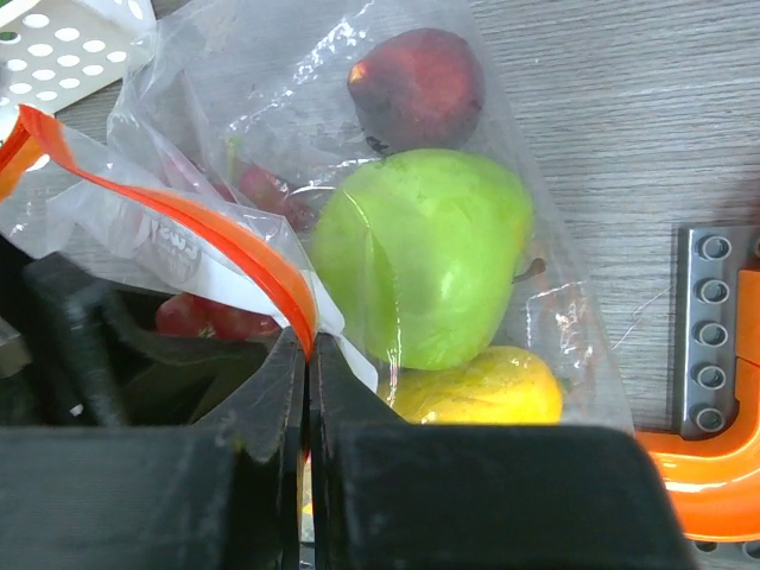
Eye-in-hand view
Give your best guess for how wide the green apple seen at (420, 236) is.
0.066 metres.

